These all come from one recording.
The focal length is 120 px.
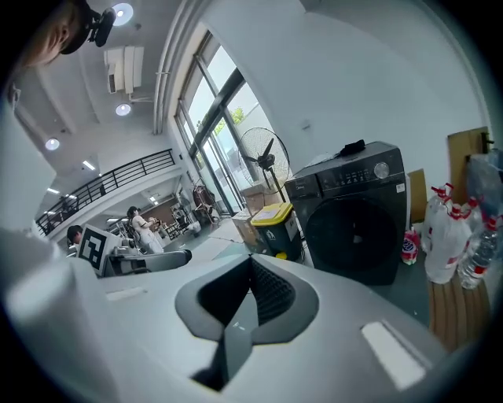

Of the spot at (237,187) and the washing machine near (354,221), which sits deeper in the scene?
The spot at (237,187)
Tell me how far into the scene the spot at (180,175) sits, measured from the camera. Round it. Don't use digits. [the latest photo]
Five hundred eighteen centimetres
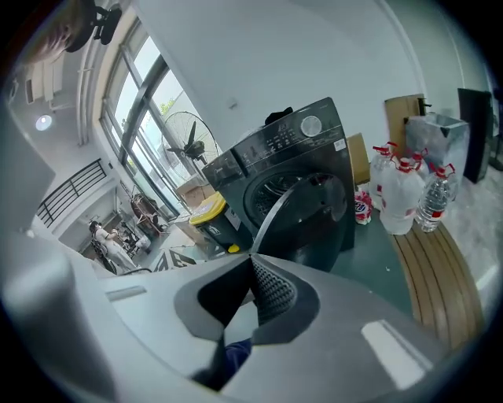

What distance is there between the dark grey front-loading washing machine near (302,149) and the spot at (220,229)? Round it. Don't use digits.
Eighty-eight centimetres
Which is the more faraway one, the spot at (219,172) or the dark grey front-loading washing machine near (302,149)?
The spot at (219,172)
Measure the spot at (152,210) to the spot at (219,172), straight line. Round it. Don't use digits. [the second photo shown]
Three hundred ninety-three centimetres
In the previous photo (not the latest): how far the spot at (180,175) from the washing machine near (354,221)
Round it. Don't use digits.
Six hundred twenty-two centimetres
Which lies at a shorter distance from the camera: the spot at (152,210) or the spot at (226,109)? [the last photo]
The spot at (226,109)
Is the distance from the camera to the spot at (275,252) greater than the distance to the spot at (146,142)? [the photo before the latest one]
No
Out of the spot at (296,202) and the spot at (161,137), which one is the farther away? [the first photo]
The spot at (161,137)
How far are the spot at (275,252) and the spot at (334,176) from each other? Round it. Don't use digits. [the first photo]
One hundred six centimetres
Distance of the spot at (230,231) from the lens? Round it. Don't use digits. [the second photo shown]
One hundred one centimetres
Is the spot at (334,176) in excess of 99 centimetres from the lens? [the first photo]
No
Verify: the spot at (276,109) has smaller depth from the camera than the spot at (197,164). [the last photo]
Yes
